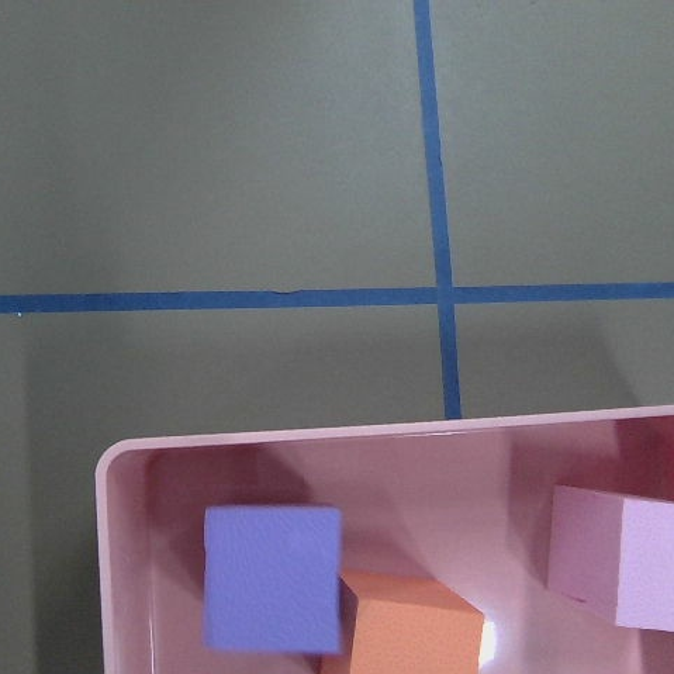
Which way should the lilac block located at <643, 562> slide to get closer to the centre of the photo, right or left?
left
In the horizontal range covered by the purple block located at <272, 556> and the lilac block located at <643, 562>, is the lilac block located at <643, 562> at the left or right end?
right
